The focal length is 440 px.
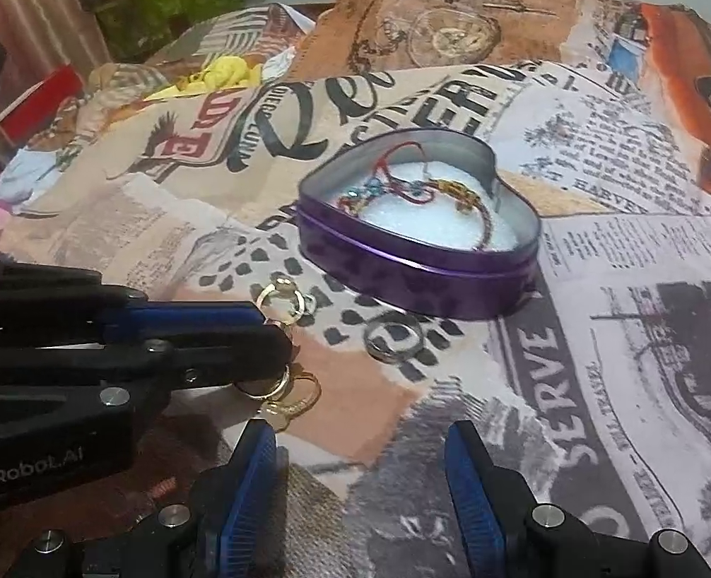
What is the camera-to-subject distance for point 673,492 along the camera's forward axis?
3.85 inches

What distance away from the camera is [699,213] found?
208 millimetres

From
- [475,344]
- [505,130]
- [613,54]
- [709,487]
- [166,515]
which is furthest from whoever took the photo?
[613,54]

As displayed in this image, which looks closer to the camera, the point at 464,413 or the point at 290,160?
the point at 464,413

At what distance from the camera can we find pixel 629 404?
0.134m

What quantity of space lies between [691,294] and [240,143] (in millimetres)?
312

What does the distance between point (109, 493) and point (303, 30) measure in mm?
1036

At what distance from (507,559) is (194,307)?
0.122 m

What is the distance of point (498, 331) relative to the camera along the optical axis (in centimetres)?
16.7

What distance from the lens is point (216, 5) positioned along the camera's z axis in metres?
1.401

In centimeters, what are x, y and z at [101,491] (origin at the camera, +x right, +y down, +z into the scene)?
(-8.8, 6.7, 11.9)

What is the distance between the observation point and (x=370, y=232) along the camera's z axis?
0.163m

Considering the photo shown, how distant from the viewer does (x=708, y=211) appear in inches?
8.20

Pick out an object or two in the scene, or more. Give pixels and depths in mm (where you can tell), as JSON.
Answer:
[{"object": "heart-shaped tin", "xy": [419, 239]}, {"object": "printed bedspread", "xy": [685, 353], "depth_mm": 147}]

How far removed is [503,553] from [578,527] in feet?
0.056

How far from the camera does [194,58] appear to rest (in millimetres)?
941

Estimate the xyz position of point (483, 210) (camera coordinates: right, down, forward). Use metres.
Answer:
(0.056, -0.035, 0.185)

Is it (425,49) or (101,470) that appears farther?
(425,49)
